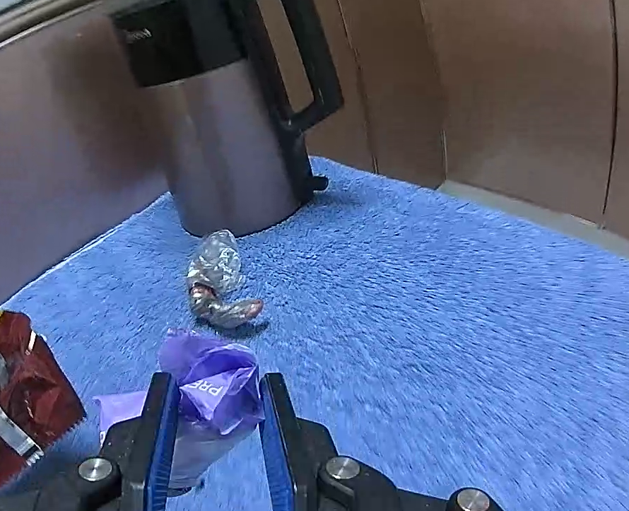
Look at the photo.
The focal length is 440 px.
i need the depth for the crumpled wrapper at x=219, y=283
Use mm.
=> 341 millimeters.
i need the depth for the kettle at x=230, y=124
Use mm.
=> 365 millimeters.
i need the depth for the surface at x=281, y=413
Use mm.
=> 98 millimeters.
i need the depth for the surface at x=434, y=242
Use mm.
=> 355 millimeters.
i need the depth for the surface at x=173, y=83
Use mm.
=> 338 millimeters.
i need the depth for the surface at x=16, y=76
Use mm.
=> 355 millimeters.
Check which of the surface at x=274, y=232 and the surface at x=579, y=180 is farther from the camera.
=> The surface at x=579, y=180.
